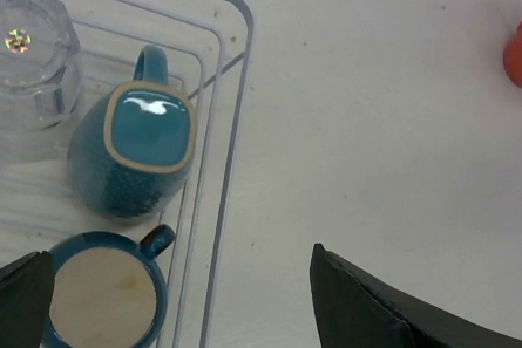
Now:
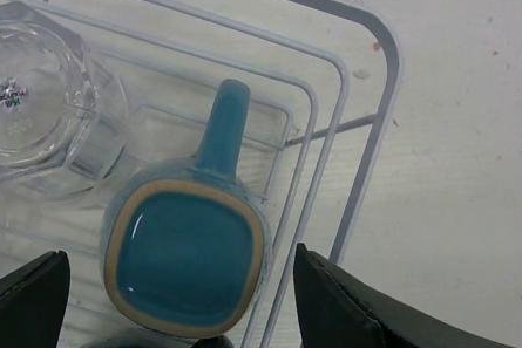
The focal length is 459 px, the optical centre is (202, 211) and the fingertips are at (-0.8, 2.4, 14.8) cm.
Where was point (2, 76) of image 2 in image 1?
[8, 29]
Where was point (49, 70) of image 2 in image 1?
[41, 26]
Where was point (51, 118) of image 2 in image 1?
[45, 55]
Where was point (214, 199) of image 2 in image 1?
[165, 92]
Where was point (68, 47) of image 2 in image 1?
[55, 9]
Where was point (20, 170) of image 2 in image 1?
[26, 89]
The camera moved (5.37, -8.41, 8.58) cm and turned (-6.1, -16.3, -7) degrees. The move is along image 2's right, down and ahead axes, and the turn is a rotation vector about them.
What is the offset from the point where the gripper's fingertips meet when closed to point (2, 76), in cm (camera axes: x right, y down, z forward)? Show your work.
In image 1: (8, 29)
Lens distortion: small
With the camera's turn undone = (8, 29) rotated by (6.1, 16.3, 7) degrees = (168, -30)
Disparity in x = 168 - 2 = 166 px
Pixels from centre = 168 - 202 = -34 px
Depth = (focal length × move right - pixels from centre × move ahead) / disparity = (459 × 5.37 - (-34) × 8.58) / 166 = (2464.83 - (-291.72)) / 166 = 2756.55 / 166 = 16.6 cm
Right of the camera = (x - centre x) × depth / focal length = (2 - 202) × 16.6 / 459 = -7.2 cm
Down from the camera = (y - centre y) × depth / focal length = (76 - 211) × 16.6 / 459 = -4.9 cm
From the fingertips = (right, down, depth) - fingertips = (-7.2, -4.9, 16.6) - (-0.8, 2.4, 14.8) = (-6.4, -7.3, 1.8) cm
Between the fingers? no
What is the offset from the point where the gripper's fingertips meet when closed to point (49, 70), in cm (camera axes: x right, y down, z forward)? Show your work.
In image 1: (41, 26)
Lens distortion: small
With the camera's turn undone = (41, 26) rotated by (6.1, 16.3, 7) degrees = (199, -33)
Disparity in x = 199 - 49 = 150 px
Pixels from centre = 199 - 202 = -3 px
Depth = (focal length × move right - pixels from centre × move ahead) / disparity = (459 × 5.37 - (-3) × 8.58) / 150 = (2464.83 - (-25.74)) / 150 = 2490.57 / 150 = 16.6 cm
Right of the camera = (x - centre x) × depth / focal length = (49 - 202) × 16.6 / 459 = -5.5 cm
Down from the camera = (y - centre y) × depth / focal length = (70 - 211) × 16.6 / 459 = -5.1 cm
From the fingertips = (right, down, depth) - fingertips = (-5.5, -5.1, 16.6) - (-0.8, 2.4, 14.8) = (-4.7, -7.5, 1.8) cm
Between the fingers? no
